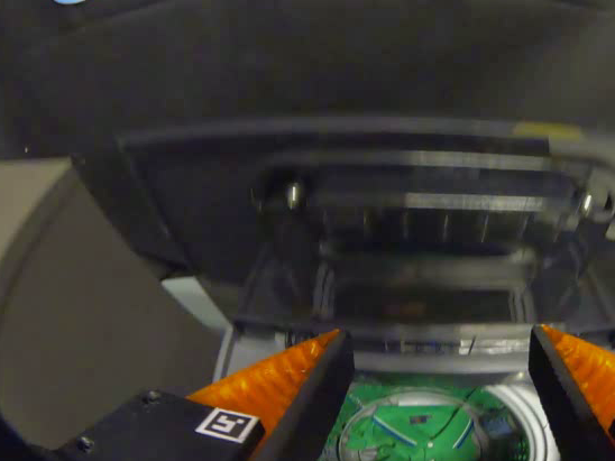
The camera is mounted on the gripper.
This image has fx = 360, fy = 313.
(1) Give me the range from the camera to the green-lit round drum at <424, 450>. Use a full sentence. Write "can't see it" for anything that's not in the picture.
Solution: The estimated depth of the green-lit round drum at <424, 450> from the camera is 0.608 metres.
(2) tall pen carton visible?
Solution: No
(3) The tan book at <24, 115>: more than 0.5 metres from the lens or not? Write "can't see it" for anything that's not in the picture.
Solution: can't see it
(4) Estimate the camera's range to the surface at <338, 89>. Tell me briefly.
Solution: The camera depth at the surface at <338, 89> is 0.578 metres.
